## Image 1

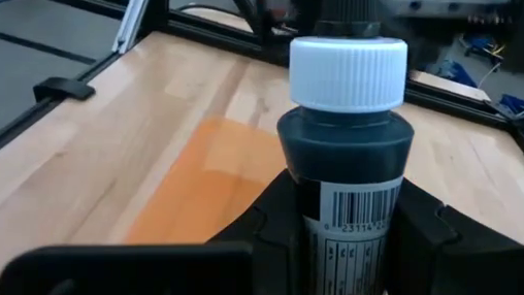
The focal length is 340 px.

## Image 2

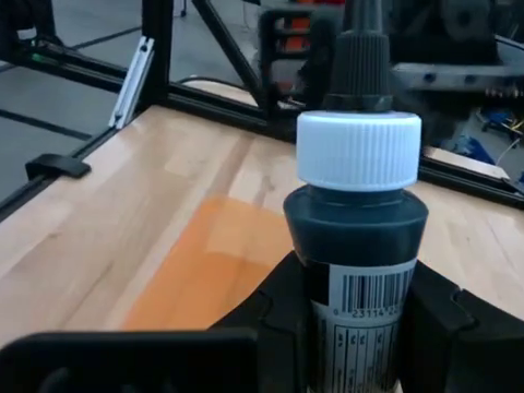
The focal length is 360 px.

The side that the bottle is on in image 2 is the right.
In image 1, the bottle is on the right.
